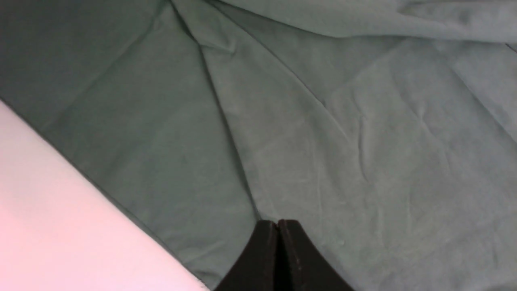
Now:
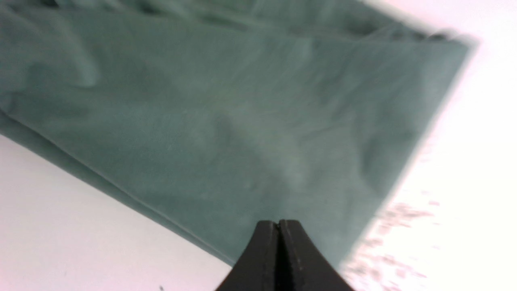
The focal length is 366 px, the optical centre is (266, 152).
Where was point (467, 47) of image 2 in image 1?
out of view
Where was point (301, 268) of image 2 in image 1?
on the gripper
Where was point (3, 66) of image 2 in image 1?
out of view
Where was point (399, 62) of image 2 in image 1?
out of view
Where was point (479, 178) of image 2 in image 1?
out of view
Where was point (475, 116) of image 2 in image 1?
out of view
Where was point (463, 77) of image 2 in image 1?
out of view
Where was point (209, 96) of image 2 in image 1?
out of view
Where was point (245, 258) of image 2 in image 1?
on the gripper
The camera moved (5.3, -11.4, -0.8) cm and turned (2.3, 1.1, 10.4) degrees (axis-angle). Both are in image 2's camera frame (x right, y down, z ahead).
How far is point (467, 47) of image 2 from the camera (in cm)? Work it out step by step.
Match in image 1: out of view, so can't triangulate
Depth ≈ 31.4 cm
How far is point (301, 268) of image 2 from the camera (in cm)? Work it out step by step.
Match in image 1: it moves with the camera, so can't triangulate
Depth ≈ 8.5 cm
